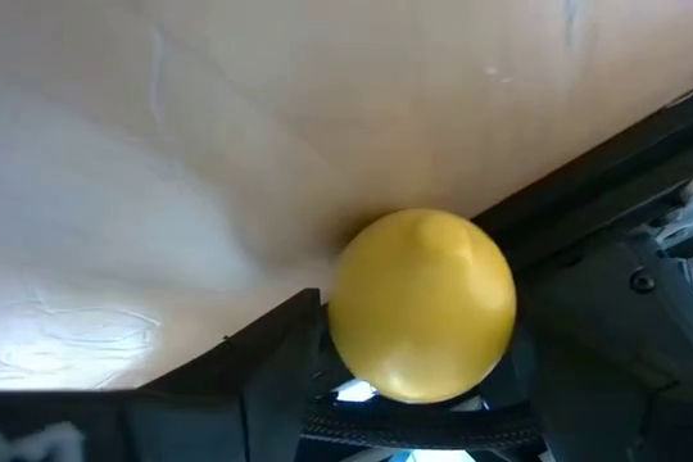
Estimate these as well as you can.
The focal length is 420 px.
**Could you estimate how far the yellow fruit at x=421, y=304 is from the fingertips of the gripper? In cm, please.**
around 2.8 cm

